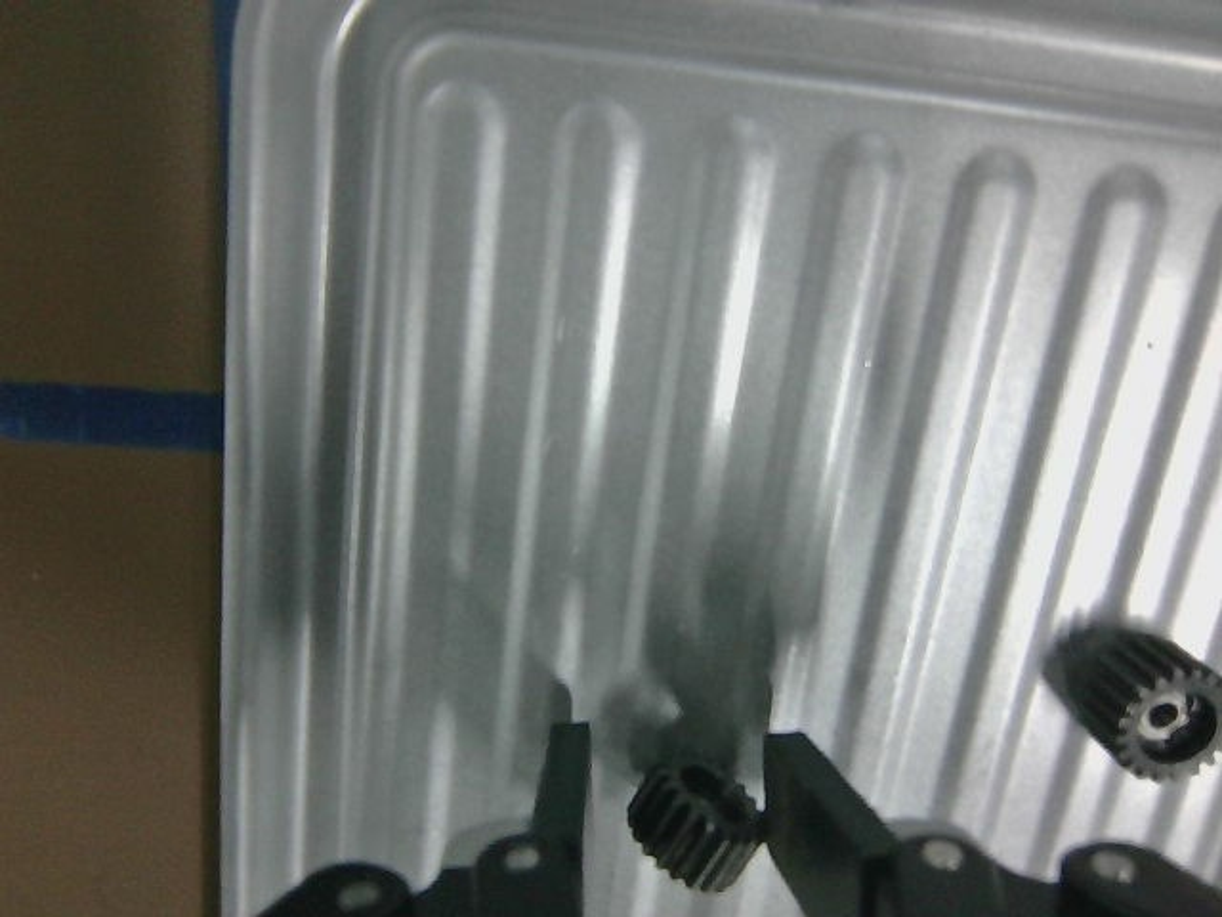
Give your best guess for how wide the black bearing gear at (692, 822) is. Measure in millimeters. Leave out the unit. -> 21
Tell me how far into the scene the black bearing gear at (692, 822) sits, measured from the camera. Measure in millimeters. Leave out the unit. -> 142
